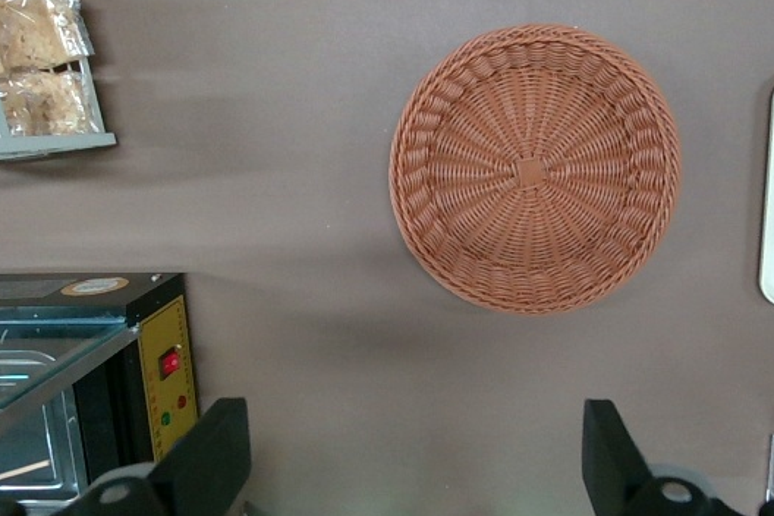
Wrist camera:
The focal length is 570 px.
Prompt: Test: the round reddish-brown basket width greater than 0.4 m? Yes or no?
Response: No.

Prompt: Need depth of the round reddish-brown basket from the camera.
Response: 0.615 m.

